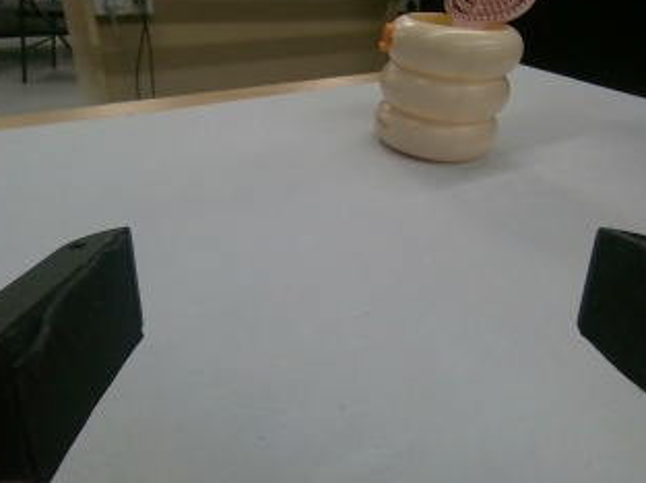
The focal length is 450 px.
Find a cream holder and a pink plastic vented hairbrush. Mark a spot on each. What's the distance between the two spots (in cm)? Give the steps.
Cream holder: pixel (444, 83), depth ~ 32.8 cm
Pink plastic vented hairbrush: pixel (479, 7), depth ~ 32.0 cm
Offset in the image plane ~ 5.7 cm
Depth offset = 32.8 - 32.0 = 0.8 cm
Straight-line distance = sqrt(offset in the image plane**2 + depth offset**2) = sqrt(5.7**2 + 0.8**2) = 5.8 cm
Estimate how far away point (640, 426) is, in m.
0.171
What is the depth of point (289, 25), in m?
1.635
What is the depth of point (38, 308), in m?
0.063
